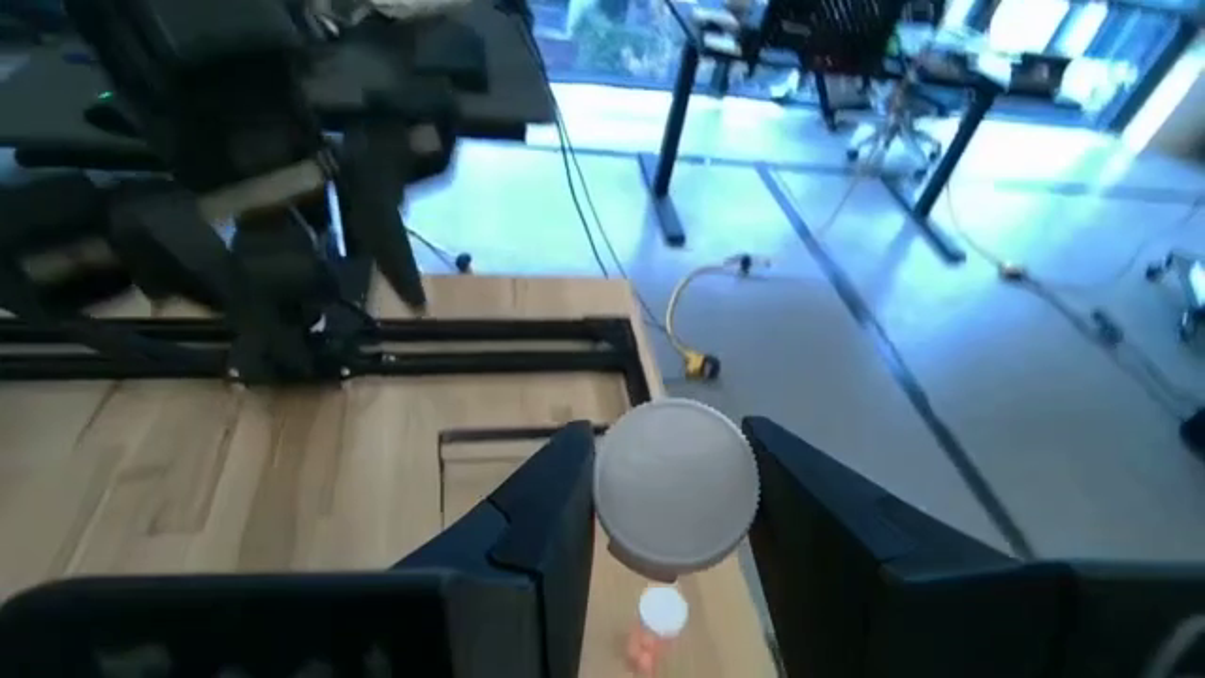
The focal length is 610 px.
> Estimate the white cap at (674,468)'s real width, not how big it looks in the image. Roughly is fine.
1in
